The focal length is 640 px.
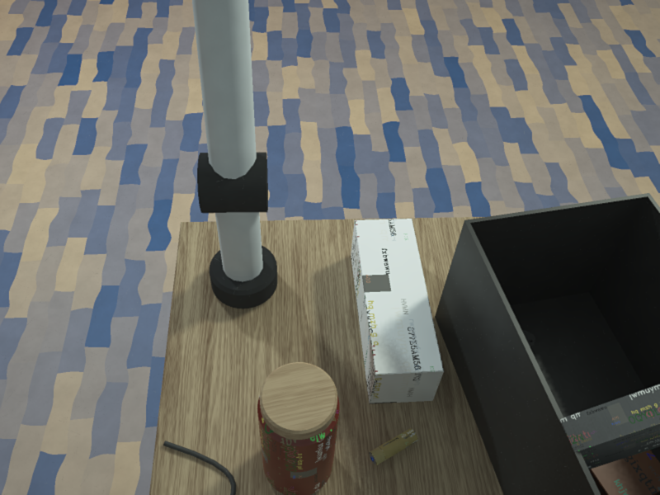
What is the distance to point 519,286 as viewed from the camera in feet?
2.386

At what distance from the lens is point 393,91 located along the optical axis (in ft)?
6.567

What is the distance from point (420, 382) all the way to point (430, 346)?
37mm

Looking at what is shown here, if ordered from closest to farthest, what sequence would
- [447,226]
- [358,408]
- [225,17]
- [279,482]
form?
[225,17] → [279,482] → [358,408] → [447,226]

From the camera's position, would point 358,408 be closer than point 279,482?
No

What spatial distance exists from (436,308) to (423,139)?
1186 mm

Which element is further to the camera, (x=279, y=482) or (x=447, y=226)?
(x=447, y=226)

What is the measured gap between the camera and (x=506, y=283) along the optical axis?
71.6cm

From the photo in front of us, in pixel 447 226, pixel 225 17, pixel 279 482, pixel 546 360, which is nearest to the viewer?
pixel 225 17

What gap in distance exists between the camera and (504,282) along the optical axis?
713 mm

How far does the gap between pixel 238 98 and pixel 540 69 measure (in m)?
1.796

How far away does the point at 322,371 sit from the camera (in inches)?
20.84

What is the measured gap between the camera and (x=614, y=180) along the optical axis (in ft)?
5.872

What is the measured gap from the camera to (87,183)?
66.82 inches

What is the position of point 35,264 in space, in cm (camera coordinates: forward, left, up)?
(152.3, 70.3, -4.0)

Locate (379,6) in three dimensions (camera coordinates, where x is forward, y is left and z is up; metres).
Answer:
(2.317, -0.181, 0.876)

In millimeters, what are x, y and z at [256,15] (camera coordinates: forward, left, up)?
(2245, 257, 817)

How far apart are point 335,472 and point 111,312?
96.4 cm

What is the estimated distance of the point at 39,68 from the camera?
2.003 m

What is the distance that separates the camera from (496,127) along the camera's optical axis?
191.3cm

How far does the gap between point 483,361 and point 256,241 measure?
264 millimetres

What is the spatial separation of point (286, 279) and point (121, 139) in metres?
1.220

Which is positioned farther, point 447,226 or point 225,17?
point 447,226
